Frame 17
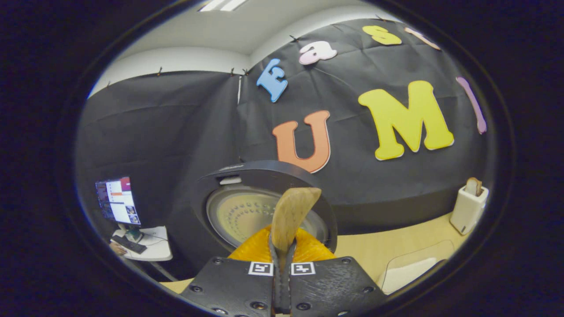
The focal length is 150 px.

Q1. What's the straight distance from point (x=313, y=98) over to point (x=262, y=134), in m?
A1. 0.379

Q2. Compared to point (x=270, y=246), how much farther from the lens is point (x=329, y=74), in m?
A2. 0.431

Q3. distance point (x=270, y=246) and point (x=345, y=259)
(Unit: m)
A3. 0.056

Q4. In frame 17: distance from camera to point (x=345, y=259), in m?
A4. 0.068

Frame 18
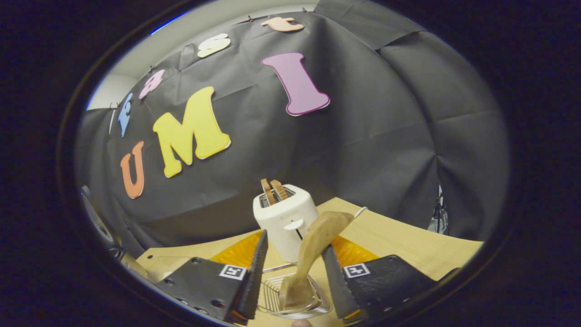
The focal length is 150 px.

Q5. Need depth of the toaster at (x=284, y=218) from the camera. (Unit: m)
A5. 0.259

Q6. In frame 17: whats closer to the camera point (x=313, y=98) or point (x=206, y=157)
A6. point (x=313, y=98)

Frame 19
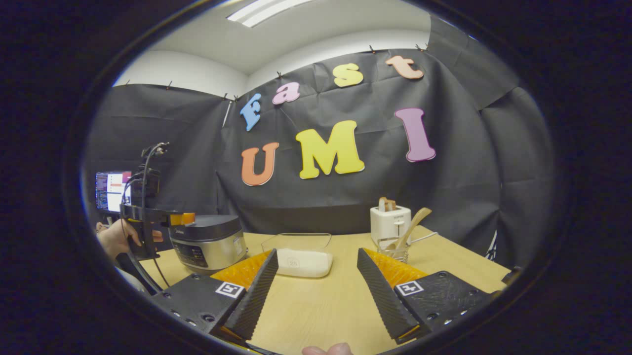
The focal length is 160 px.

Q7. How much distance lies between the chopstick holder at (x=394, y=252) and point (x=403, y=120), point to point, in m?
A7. 0.696

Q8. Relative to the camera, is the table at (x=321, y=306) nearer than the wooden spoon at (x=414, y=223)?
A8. Yes

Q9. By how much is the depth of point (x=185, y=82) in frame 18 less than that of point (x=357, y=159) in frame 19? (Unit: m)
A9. 0.340

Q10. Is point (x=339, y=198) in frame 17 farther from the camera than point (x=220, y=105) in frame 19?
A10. No

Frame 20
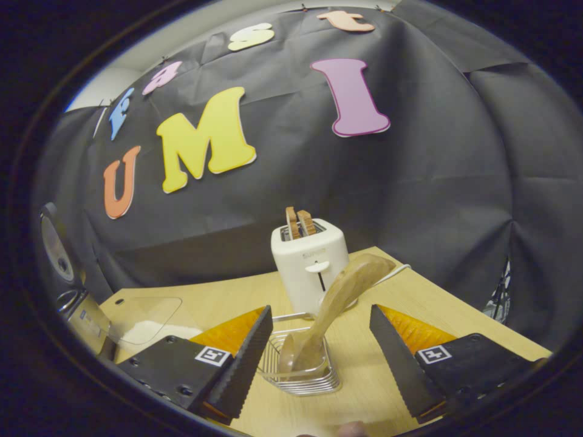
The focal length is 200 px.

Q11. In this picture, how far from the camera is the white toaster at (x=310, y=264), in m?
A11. 0.300

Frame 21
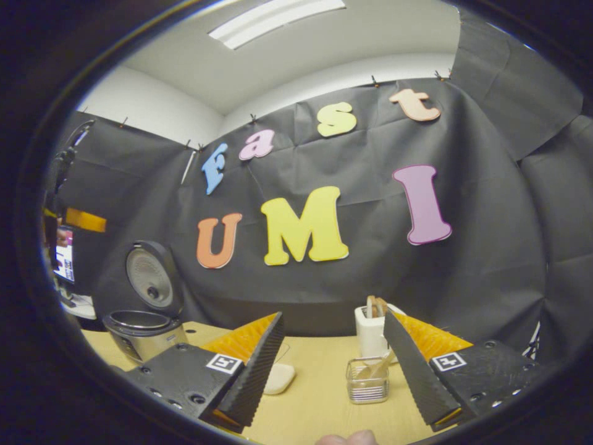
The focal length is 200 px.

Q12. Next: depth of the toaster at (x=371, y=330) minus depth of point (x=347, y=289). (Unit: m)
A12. -0.273

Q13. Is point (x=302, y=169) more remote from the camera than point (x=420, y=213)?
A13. Yes

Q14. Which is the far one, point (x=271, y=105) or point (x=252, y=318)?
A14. point (x=271, y=105)

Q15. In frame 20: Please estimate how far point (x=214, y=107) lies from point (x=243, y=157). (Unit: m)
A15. 0.239

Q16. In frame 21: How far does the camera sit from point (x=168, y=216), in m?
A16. 1.161

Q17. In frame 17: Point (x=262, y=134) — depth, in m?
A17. 0.835

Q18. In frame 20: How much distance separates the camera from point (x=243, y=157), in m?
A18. 0.514

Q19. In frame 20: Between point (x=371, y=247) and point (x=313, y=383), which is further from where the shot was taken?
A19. point (x=371, y=247)

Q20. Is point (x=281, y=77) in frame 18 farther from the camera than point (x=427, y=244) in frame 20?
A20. No

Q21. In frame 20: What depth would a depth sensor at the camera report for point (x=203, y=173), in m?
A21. 0.544

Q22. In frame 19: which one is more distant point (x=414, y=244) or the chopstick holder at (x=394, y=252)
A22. point (x=414, y=244)

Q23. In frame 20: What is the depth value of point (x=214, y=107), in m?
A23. 0.505

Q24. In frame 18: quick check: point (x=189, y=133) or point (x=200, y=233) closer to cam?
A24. point (x=189, y=133)

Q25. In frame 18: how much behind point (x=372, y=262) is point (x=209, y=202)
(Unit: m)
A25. 0.426

